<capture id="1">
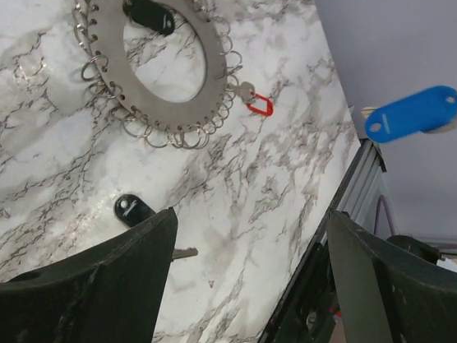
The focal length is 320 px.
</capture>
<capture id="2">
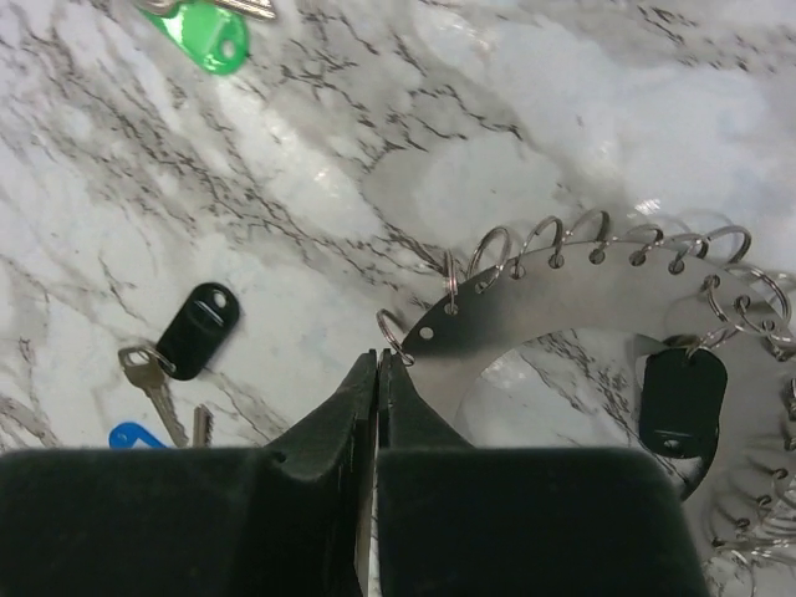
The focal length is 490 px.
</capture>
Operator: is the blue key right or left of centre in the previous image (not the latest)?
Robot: Right.
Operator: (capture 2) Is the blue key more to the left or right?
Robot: Left.
